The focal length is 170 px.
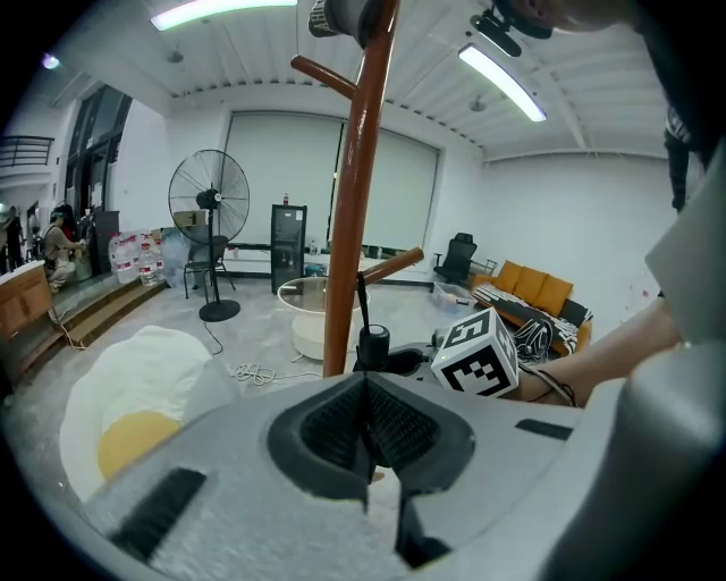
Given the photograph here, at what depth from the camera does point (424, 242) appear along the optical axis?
3.02m

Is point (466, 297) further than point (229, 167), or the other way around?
point (466, 297)

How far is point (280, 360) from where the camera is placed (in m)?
1.05

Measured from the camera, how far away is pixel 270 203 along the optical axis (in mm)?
2252

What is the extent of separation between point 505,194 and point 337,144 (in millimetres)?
2983

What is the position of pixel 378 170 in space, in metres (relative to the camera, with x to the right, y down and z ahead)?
(0.252, -1.908, 2.425)

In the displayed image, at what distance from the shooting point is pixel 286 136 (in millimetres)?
1917

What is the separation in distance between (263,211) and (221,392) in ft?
8.48

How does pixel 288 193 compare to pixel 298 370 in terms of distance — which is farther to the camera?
pixel 288 193

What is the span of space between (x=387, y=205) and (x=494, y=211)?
2.03 m

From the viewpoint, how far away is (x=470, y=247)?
2.69 meters

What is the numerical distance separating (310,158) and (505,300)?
11.264 ft

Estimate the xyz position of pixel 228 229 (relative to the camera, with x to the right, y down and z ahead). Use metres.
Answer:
(-1.226, -0.543, 1.283)

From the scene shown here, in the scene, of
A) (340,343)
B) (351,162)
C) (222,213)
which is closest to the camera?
(351,162)

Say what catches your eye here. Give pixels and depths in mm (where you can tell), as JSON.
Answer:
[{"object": "standing fan", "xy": [208, 199]}, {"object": "pole", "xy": [354, 194], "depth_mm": 150}, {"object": "round white table", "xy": [302, 308]}]

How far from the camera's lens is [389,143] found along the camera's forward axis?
7.495ft

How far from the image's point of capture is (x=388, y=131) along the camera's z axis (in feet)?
7.11

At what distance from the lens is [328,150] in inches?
84.33
